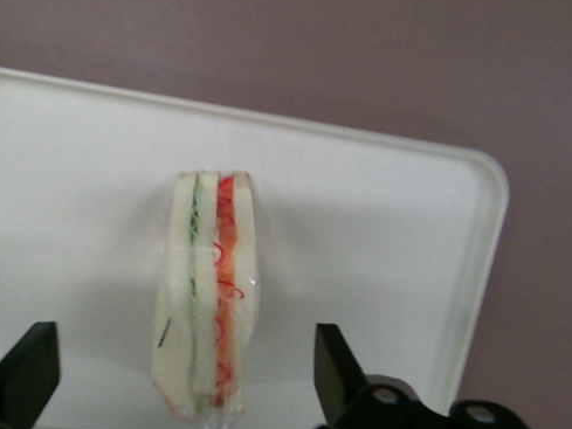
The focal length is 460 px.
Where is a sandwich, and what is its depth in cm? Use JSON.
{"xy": [206, 296], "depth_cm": 23.2}
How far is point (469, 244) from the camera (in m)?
0.325
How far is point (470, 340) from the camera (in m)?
0.338
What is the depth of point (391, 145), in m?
0.310
